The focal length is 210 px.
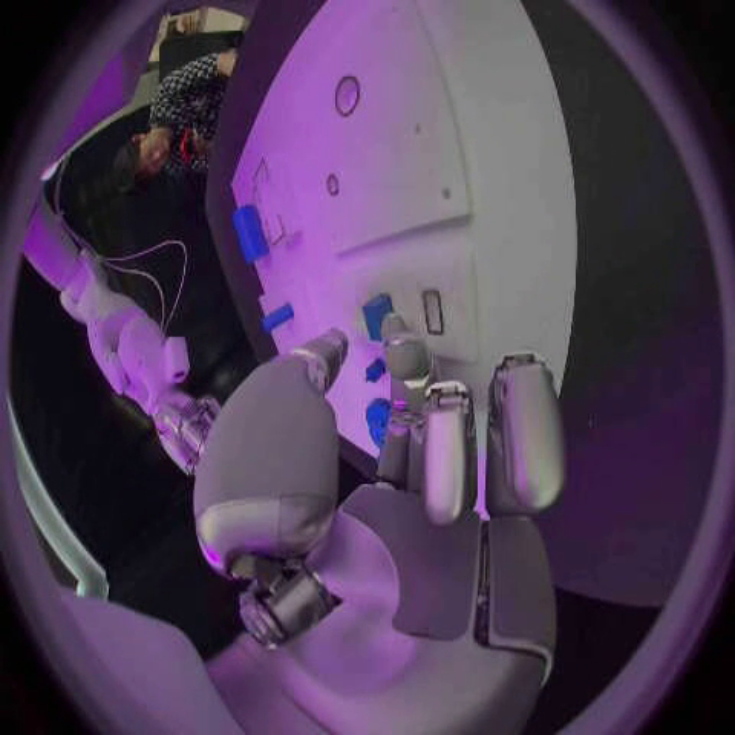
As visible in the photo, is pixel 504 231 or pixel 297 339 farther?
pixel 297 339

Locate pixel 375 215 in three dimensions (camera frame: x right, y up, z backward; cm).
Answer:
(0.3, 7.7, -11.7)

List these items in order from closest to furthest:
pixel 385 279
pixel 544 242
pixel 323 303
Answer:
pixel 544 242
pixel 385 279
pixel 323 303

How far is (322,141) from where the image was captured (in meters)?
0.114

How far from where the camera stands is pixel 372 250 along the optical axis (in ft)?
0.449

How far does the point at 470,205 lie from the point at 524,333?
0.060 meters

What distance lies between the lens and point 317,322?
0.228 meters

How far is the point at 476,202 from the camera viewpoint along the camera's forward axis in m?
0.082

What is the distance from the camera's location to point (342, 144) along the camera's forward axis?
0.349 feet

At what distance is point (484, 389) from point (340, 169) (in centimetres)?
15.6

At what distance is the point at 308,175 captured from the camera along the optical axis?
0.138 metres

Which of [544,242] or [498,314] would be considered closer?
[544,242]

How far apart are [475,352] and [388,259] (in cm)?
7.4

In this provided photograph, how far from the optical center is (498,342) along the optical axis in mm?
106

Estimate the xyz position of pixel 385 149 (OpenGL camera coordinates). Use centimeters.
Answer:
(0.8, 10.0, -9.3)

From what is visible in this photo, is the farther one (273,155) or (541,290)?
(273,155)

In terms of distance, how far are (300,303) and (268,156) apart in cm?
13.7

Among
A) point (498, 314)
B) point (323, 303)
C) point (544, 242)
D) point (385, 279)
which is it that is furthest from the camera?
point (323, 303)

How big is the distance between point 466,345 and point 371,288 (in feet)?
0.249

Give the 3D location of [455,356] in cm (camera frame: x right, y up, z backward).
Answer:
(5.3, 0.6, -12.4)

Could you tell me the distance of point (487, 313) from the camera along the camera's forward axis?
10.3 centimetres

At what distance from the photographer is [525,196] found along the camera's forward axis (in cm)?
6.6
